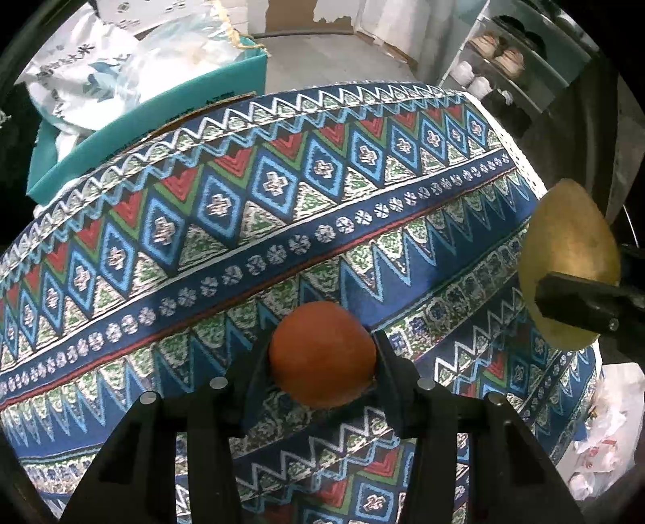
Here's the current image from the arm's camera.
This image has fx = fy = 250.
Question: Measure how much further back point x=233, y=129 is relative to point x=335, y=364. Report lengths in millimeters.
Answer: 44

Question: What is the distance between the camera and point x=244, y=204? Report lengths in millimeters.
Answer: 136

Question: Which one's nearer, point x=448, y=333 or point x=501, y=215?
Answer: point x=448, y=333

Question: Camera distance of point x=475, y=156? Report lengths in millimeters.
Answer: 182

Question: How far does the camera sit from point x=267, y=195? Report lengths in millimeters.
Answer: 141

